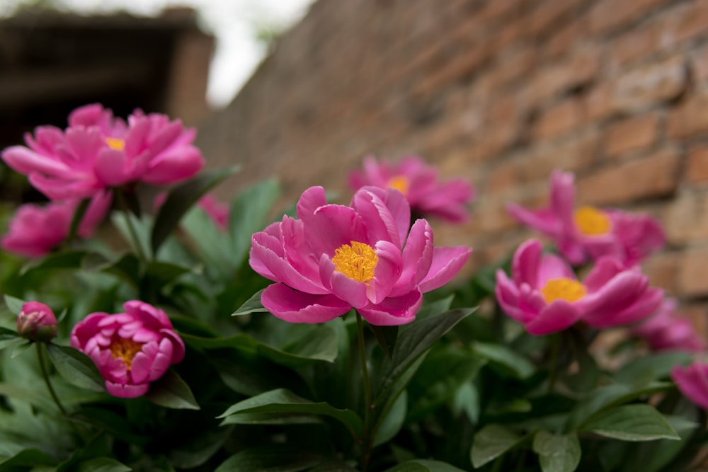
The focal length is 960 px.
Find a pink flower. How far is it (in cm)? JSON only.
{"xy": [351, 259], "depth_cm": 54.1}
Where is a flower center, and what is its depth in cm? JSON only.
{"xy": [356, 261], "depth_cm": 54.2}
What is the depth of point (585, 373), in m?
0.657
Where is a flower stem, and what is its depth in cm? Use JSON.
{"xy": [47, 378], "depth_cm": 56.6}
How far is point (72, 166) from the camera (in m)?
0.637
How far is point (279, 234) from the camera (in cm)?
53.0
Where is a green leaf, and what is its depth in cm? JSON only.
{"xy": [289, 407], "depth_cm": 54.0}
